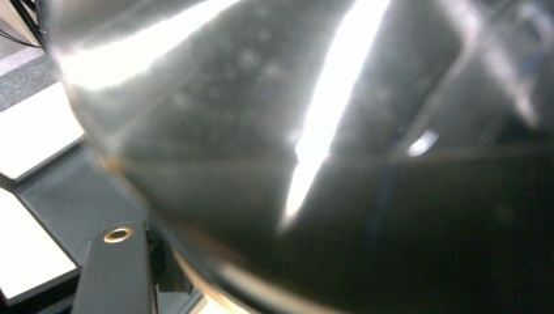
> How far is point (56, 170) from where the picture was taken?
28.8 centimetres
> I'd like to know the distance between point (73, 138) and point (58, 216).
8.6 centimetres
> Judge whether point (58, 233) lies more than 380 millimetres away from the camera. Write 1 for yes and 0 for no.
0
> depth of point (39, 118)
31.2 centimetres
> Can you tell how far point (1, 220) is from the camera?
26.0 centimetres
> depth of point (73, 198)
27.6 centimetres
